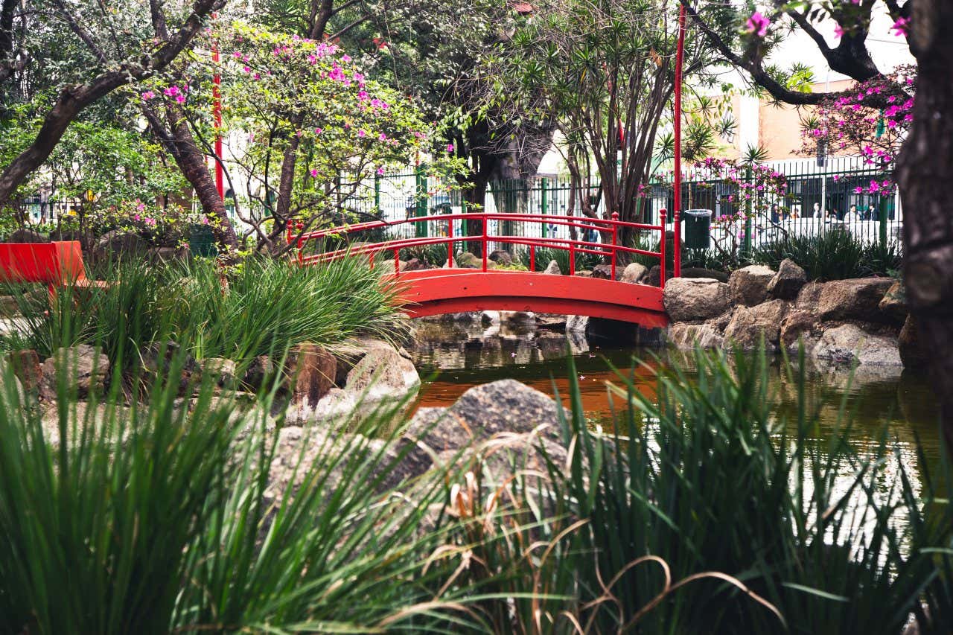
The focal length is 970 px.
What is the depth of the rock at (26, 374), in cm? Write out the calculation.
Opposite edges: (27, 349), (27, 391)
True span ≈ 26.0 cm
Span in the image = 391 − 349 = 42 px
Depth = focal length × true span ÷ span in the image = 970 × 26.0 ÷ 42 = 600.5 cm
